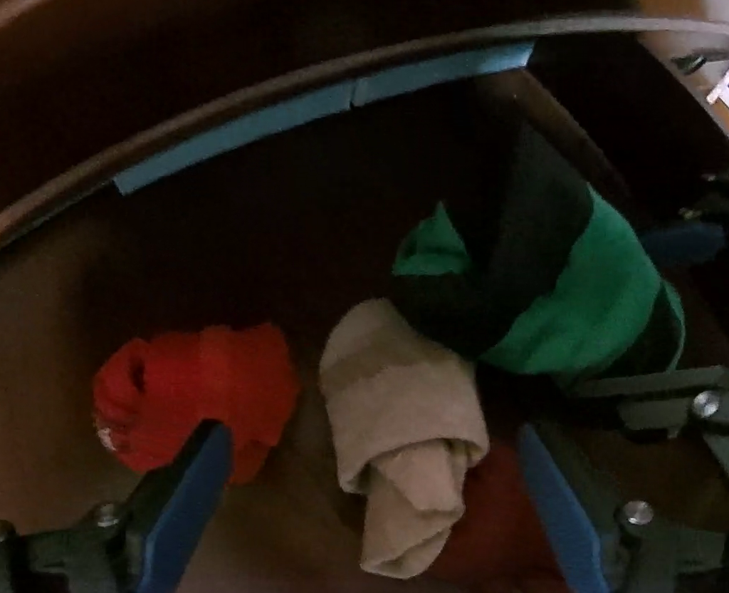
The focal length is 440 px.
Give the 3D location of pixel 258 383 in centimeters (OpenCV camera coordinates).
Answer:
(-3.6, 2.9, 14.1)

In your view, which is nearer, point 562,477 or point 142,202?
point 562,477

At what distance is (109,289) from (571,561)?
0.227 m

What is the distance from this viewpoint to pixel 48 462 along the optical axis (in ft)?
0.536

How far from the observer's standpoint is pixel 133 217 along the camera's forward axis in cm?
21.6

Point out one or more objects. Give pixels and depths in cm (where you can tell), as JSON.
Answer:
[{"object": "open drawer", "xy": [30, 336], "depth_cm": 18.6}, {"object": "beige rolled underwear", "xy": [407, 436]}]

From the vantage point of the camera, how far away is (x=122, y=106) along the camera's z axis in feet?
0.238

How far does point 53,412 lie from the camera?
174mm

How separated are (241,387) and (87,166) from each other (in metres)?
0.085

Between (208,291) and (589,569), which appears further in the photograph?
(208,291)

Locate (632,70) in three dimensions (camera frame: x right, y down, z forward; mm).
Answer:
(150, -129, 187)

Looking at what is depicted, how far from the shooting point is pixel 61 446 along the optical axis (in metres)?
0.168

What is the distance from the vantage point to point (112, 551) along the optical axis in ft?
0.216

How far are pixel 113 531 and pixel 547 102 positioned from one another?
1.068ft

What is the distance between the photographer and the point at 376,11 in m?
0.082

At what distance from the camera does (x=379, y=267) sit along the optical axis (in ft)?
0.701

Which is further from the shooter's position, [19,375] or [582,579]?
[19,375]

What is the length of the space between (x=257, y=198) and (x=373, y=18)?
15.1 centimetres
